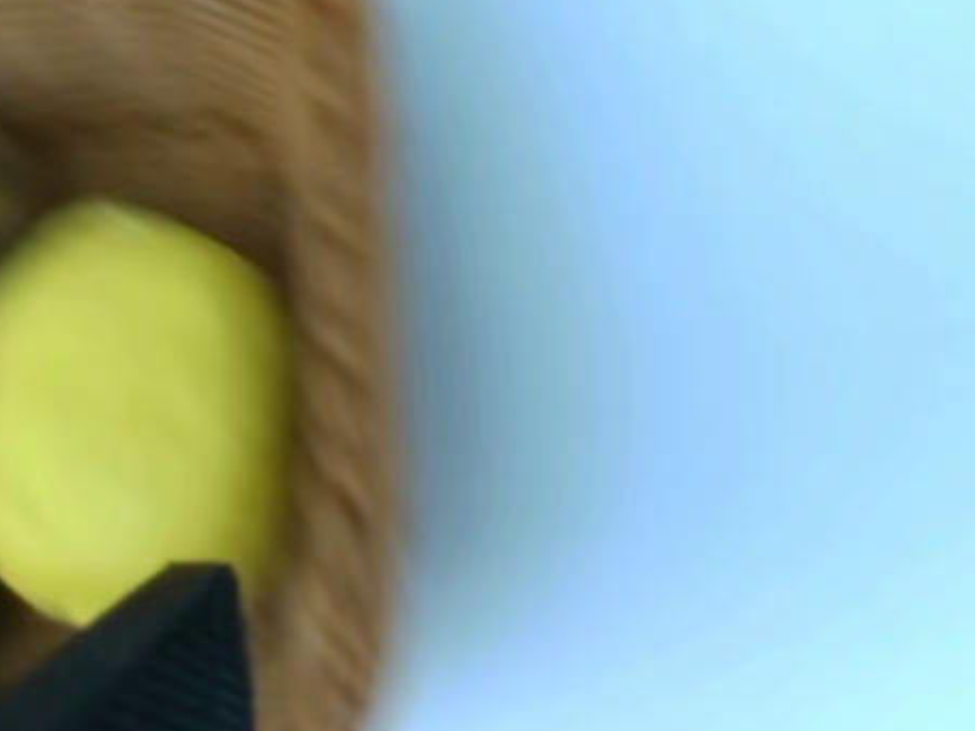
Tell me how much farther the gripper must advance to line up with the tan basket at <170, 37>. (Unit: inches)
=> 8.5 inches
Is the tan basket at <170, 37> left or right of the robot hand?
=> Left
